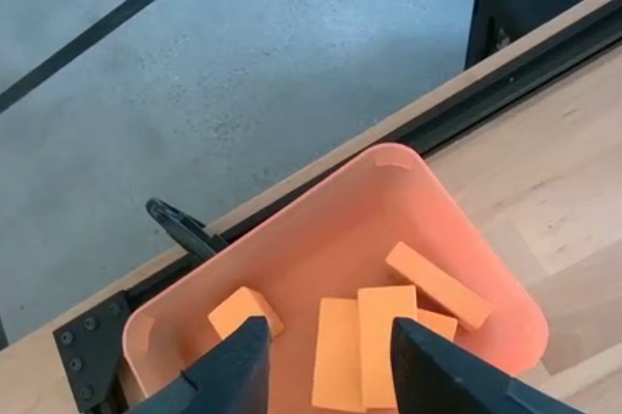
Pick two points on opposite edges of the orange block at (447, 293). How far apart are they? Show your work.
Real size ≈ 5.9 cm
Edges: (390, 253), (484, 320)
Size in pixels = √((484 - 390)² + (320 - 253)²) = 115 px
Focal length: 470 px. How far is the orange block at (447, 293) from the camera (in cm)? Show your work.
Depth = focal length · real size / size in pixels = 470 · 5.9 / 115 = 24.1 cm
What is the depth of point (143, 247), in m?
1.214
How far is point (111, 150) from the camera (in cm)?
131.2
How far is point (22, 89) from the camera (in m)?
1.452
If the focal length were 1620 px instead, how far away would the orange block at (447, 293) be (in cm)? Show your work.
Depth = focal length · real size / size in pixels = 1620 · 5.9 / 115 = 83.1 cm
